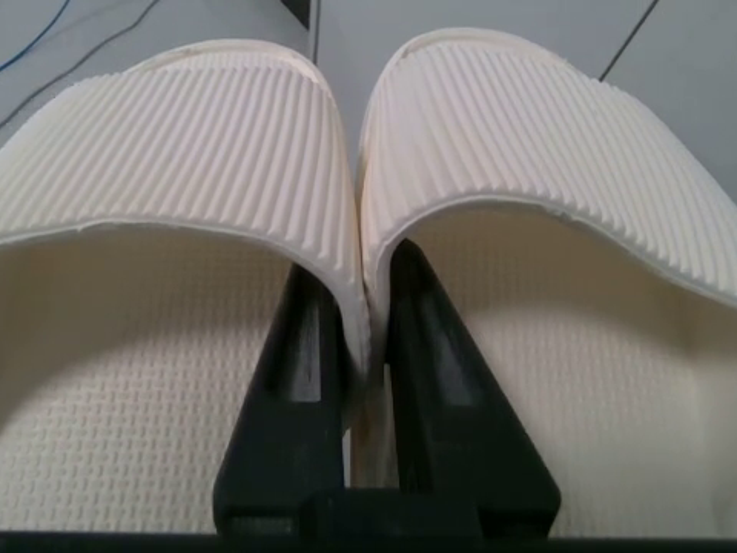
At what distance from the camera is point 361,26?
446mm

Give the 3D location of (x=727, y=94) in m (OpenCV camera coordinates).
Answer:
(0.170, -0.087, 0.252)

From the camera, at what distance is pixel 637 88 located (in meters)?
0.282

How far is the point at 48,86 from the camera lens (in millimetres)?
909

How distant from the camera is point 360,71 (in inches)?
18.95

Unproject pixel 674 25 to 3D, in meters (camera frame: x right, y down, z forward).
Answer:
(0.148, -0.122, 0.255)

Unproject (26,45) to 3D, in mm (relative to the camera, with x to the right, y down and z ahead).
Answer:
(-688, -467, 939)

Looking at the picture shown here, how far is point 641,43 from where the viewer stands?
0.271 metres

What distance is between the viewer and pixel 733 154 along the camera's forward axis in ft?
0.854

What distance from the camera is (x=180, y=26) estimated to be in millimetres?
994

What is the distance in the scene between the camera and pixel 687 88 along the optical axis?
0.864 ft

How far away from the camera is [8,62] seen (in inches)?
36.18
